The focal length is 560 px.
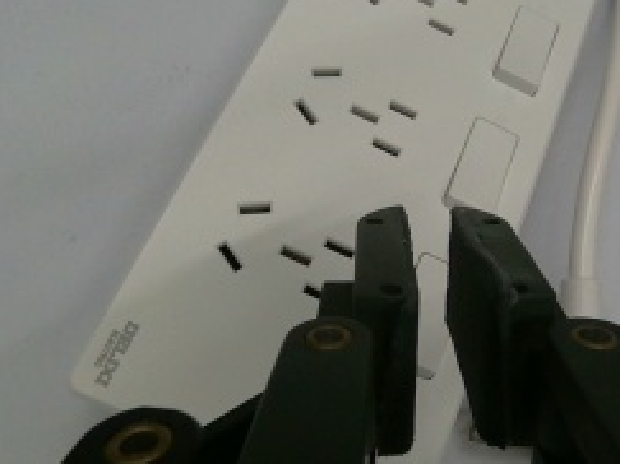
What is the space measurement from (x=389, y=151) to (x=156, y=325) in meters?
0.072

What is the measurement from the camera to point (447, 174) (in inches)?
5.70

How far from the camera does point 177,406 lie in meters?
0.128

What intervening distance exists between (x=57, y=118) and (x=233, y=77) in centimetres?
5.2

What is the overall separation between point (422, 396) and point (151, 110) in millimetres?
116

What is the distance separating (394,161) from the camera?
146mm

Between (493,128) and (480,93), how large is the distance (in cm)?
1.2

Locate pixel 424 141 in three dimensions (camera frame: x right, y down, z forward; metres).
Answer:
(0.031, -0.024, 0.148)

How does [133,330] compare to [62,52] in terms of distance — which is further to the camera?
[62,52]

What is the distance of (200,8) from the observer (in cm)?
18.8

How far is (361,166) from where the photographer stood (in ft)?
0.476

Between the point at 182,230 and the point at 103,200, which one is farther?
the point at 103,200

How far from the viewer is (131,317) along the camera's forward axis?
133mm

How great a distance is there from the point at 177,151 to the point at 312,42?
5.2cm

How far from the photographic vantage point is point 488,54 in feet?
0.514

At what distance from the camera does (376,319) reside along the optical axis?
7.7 centimetres

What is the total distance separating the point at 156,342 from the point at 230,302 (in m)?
0.019

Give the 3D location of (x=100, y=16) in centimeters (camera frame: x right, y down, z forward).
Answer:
(-6.4, -6.7, 18.5)

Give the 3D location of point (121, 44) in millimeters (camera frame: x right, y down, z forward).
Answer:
(-57, -58, 182)

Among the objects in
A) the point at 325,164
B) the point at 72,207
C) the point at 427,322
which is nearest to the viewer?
the point at 427,322

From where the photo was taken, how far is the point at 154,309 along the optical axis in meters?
0.133

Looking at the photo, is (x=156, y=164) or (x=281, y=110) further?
(x=156, y=164)

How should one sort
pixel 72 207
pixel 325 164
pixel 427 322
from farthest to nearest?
1. pixel 72 207
2. pixel 325 164
3. pixel 427 322
